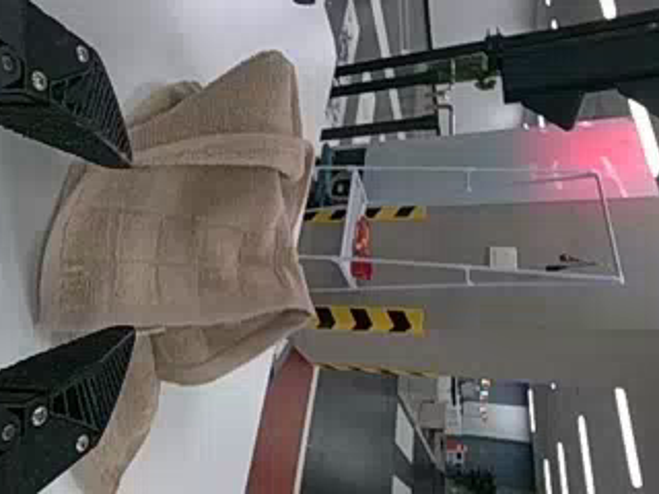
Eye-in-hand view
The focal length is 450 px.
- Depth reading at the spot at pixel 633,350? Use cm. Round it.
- Estimated at 205 centimeters.
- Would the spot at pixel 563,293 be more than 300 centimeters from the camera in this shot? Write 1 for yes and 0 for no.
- 0
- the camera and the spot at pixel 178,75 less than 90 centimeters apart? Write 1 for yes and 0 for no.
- 1
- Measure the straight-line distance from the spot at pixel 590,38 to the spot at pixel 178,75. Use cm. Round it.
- Best guess: 203 centimeters.
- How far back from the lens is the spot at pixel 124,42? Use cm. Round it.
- Approximately 32 centimeters.
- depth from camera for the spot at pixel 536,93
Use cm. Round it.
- Approximately 199 centimeters.
